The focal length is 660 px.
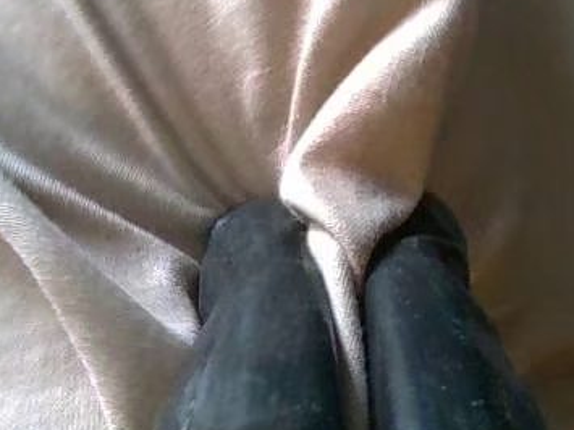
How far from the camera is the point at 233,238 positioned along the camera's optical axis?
7.9 cm

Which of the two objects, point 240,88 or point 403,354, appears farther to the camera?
point 240,88

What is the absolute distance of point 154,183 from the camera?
0.092 m

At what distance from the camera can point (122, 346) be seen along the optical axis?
0.257 ft

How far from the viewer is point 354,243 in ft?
0.233

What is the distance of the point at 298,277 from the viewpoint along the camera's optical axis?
69 mm

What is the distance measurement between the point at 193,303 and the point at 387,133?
0.111 ft

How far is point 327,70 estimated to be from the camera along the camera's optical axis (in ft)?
0.267

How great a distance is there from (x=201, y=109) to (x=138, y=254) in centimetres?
2.2

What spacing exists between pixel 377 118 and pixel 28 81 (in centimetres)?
4.9

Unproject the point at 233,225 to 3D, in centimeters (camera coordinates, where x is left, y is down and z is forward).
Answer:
(0.7, 0.1, 8.2)

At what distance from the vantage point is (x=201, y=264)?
0.082 meters

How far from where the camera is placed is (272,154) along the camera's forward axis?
0.292 ft

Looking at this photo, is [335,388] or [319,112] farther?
[319,112]

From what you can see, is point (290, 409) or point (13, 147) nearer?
point (290, 409)

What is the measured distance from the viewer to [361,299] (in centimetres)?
7.0

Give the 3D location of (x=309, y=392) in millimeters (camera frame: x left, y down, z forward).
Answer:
(-2, 16, 57)

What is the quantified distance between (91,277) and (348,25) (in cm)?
4.5

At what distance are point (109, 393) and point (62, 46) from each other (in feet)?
0.156

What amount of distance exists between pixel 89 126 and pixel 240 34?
0.081 ft

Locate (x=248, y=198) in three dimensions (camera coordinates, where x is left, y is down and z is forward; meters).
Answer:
(0.005, -0.002, 0.090)
